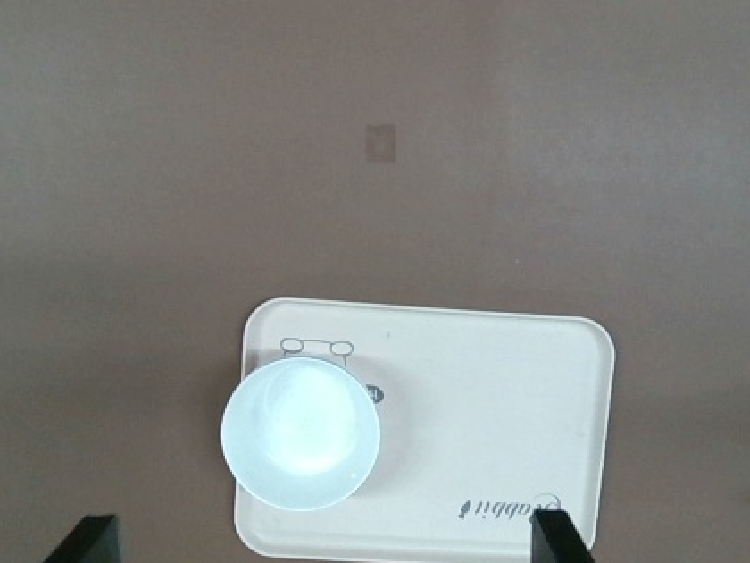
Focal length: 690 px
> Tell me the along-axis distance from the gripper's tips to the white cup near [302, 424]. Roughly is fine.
15 in more.
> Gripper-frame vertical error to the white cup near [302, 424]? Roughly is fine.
It's 4 in down.
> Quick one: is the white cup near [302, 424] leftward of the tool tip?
yes
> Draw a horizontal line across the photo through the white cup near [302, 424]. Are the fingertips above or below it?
The fingertips appear below the white cup near [302, 424] in the photo.
